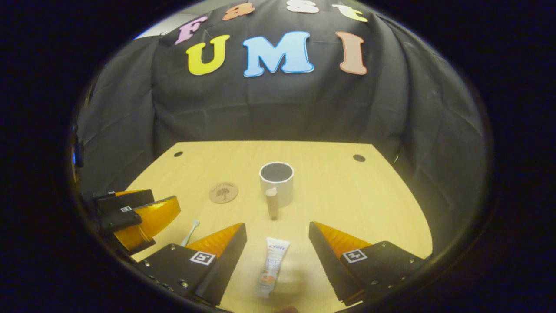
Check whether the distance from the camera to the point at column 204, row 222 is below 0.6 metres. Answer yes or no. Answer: yes
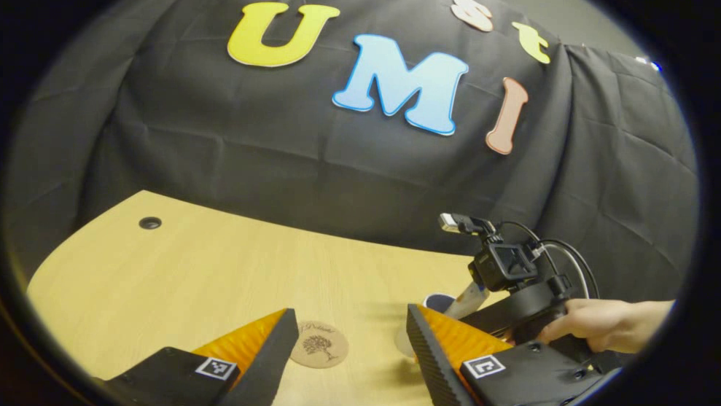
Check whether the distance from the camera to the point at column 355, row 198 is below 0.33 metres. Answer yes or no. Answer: no
